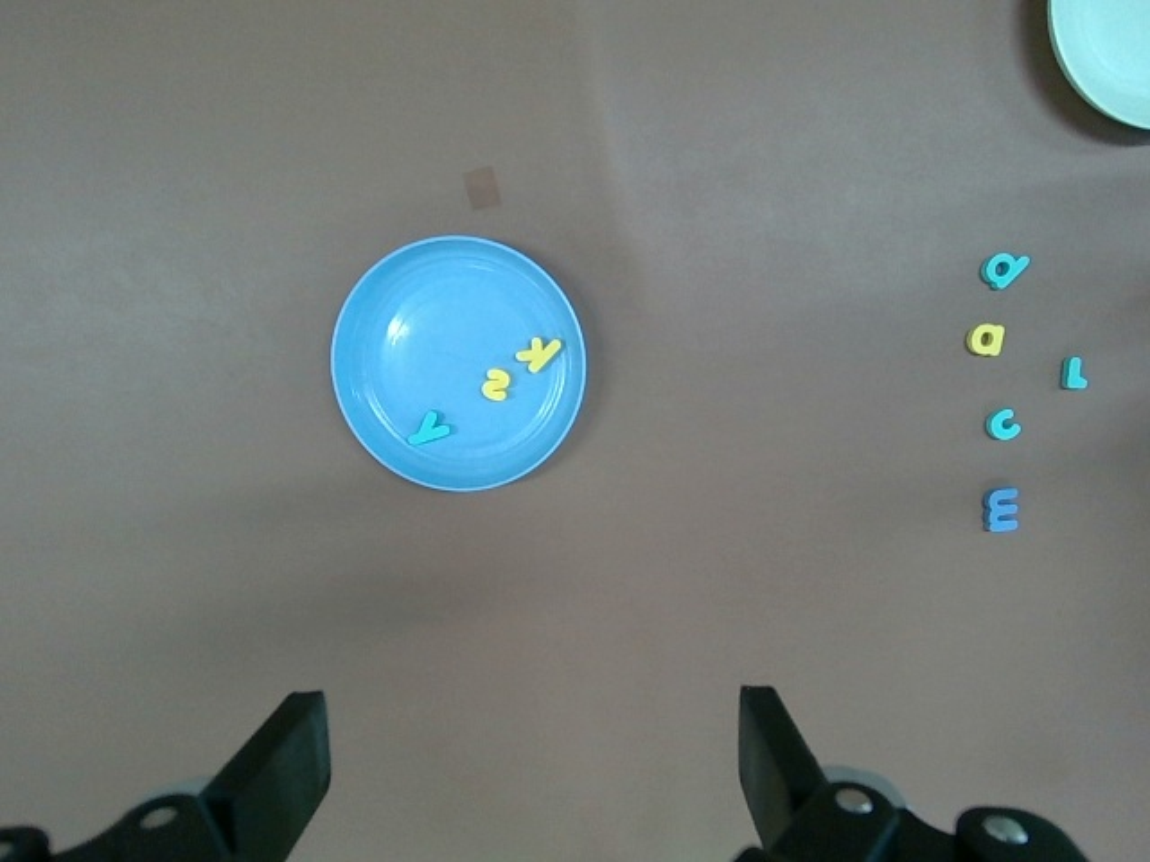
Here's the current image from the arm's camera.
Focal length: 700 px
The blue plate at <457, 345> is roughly 196 millimetres across.
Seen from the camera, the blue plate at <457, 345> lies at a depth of 556 millimetres.
